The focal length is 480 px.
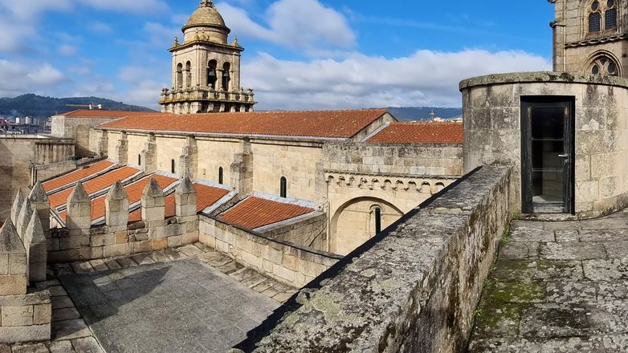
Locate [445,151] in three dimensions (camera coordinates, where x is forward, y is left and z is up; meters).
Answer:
(14.64, -4.05, 0.78)

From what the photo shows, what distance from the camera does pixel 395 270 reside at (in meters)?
2.49

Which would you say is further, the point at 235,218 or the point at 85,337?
the point at 235,218

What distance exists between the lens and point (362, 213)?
55.2 ft

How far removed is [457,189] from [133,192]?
2185 centimetres

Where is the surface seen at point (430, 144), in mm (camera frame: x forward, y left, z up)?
(14955, -3652, 1025)

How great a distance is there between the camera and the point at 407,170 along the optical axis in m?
15.2

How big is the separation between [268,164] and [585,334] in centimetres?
1808

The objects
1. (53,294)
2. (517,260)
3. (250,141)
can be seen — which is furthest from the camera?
(250,141)

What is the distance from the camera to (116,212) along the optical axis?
10.0m

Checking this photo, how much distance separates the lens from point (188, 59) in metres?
38.7

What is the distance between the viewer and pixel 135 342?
22.8 ft

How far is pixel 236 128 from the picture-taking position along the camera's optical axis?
77.7 feet

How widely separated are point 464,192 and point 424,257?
82.3 inches

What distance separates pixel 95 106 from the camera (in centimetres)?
6166

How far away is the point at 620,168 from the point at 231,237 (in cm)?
714

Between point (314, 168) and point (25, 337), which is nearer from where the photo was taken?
point (25, 337)

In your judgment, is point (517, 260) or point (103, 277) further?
point (103, 277)

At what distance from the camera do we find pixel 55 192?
92.9 ft

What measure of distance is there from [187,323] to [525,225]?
5027 mm

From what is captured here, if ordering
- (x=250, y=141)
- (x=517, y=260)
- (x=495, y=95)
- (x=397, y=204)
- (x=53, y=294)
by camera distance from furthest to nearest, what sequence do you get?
(x=250, y=141)
(x=397, y=204)
(x=53, y=294)
(x=495, y=95)
(x=517, y=260)

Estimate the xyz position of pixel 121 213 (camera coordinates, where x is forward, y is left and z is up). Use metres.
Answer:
(10.10, 3.86, -0.74)

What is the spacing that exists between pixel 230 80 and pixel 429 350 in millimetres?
39310
